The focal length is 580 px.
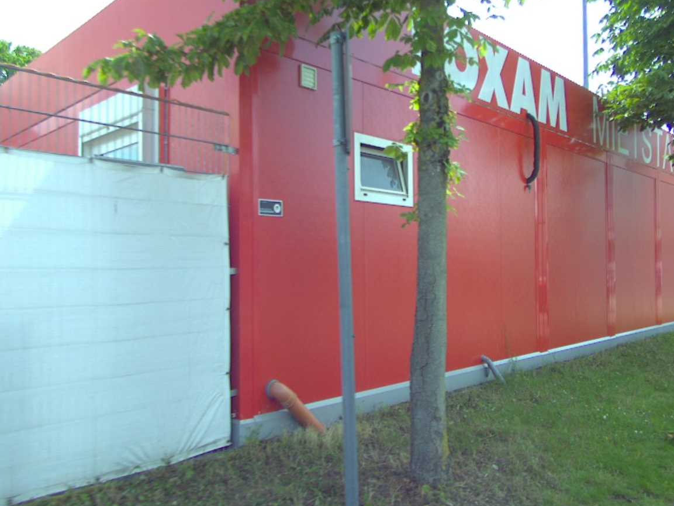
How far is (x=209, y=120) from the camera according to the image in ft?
13.7

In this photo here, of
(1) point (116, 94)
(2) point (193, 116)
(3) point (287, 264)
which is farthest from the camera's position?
(2) point (193, 116)

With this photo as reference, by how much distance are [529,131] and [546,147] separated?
43 cm

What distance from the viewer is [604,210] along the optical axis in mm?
9138

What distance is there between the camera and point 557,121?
796 centimetres

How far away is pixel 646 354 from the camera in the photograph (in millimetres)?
8632

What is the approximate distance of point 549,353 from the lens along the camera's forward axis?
24.8ft

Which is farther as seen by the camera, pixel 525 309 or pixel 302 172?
pixel 525 309

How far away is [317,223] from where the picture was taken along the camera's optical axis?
4.55 metres

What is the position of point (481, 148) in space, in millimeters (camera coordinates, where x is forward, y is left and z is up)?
(6506, -1497, 1072)

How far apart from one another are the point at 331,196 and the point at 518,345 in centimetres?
347

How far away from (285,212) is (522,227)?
3846 mm

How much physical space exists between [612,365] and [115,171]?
6.48m

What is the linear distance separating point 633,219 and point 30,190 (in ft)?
31.4

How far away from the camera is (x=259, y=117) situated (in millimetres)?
4073

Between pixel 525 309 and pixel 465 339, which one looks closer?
pixel 465 339

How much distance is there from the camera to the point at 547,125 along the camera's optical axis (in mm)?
7685

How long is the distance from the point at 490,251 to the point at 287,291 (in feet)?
10.0

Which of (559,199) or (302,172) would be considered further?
(559,199)

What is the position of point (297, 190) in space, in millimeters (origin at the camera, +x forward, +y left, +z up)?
(4375, 308, 447)

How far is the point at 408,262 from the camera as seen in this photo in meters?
5.39

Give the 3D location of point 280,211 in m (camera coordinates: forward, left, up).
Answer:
(4.30, 0.43, 0.30)

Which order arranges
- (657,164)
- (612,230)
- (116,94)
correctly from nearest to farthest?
(116,94), (612,230), (657,164)
